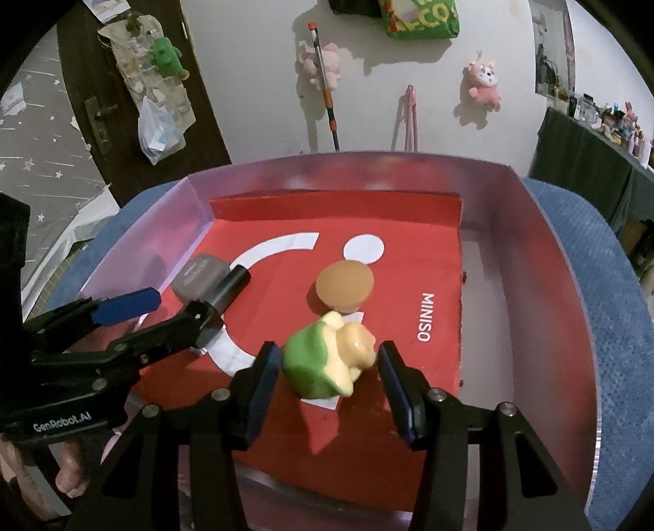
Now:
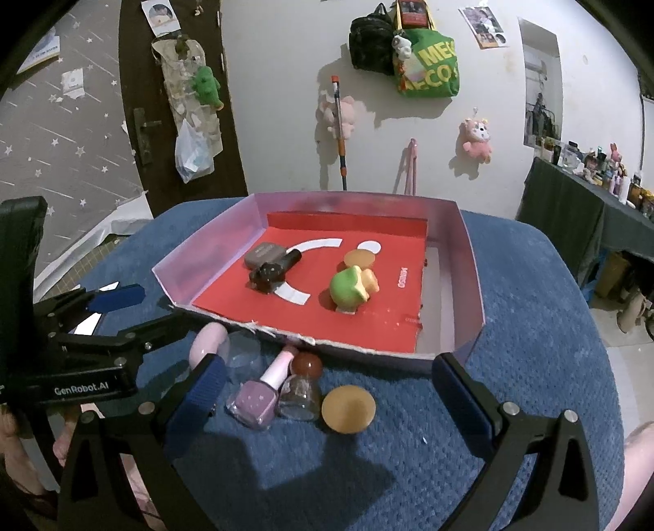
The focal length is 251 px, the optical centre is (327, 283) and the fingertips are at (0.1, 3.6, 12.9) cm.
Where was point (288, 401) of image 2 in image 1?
out of view
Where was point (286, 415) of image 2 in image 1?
out of view
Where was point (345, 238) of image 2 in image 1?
[324, 231]
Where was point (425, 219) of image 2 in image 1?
[455, 195]
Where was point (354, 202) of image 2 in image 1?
[337, 169]
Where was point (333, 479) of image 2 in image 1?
out of view
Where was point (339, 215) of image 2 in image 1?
[315, 194]
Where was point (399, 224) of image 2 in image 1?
[412, 202]
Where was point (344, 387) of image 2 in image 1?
out of view
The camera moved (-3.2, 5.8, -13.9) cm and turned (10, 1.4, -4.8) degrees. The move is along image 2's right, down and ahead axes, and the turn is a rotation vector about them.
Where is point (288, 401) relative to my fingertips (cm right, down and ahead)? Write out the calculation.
Same point in image 1: out of view, so can't triangulate
Depth: about 15.8 cm
Right of the camera: about -2.7 cm
Down from the camera: about 8.2 cm
From the fingertips = (right, down, depth) - fingertips = (-2.7, 8.2, 15.8) - (0.1, 3.6, 12.9) = (-2.8, 4.6, 2.9) cm
Between the fingers? no
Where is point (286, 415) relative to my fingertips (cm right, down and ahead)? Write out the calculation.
Same point in image 1: out of view, so can't triangulate
Depth: about 16.6 cm
Right of the camera: about -3.1 cm
Down from the camera: about 9.8 cm
From the fingertips = (right, down, depth) - fingertips = (-3.1, 9.8, 16.6) - (0.1, 3.6, 12.9) = (-3.2, 6.2, 3.7) cm
Between the fingers? no
